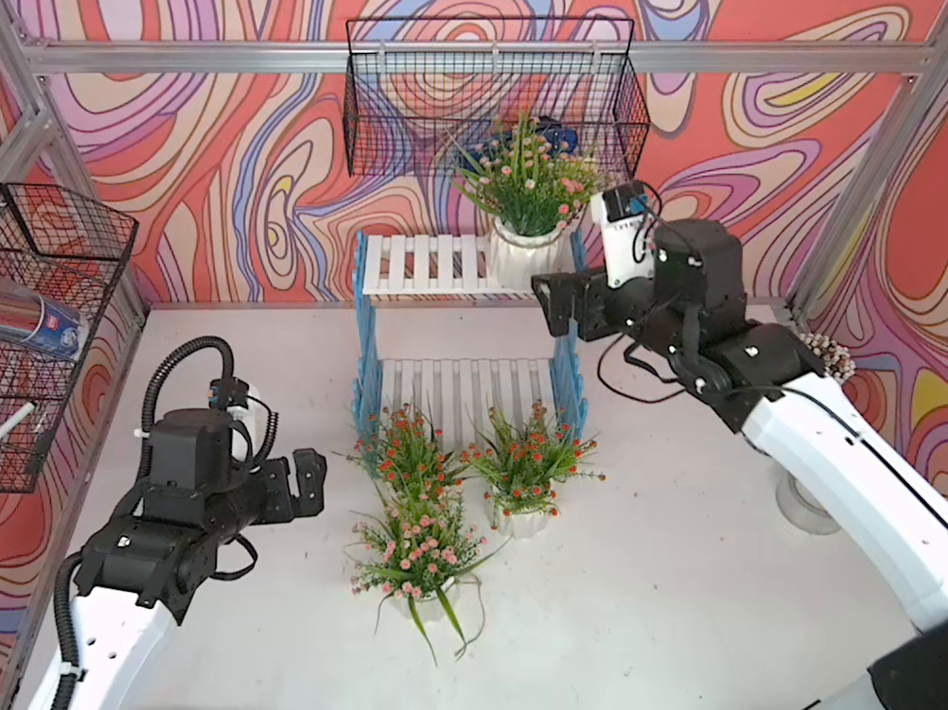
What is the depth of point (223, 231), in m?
1.138
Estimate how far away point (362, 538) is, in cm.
80.9
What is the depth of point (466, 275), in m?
0.883
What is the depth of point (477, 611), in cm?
86.8
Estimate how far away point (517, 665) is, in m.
0.848
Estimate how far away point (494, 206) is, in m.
0.795
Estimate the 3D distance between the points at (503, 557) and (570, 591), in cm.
9.6
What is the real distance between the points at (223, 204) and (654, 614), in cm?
88.1
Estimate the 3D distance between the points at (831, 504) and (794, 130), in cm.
73.2
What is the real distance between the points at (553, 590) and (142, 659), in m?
0.557
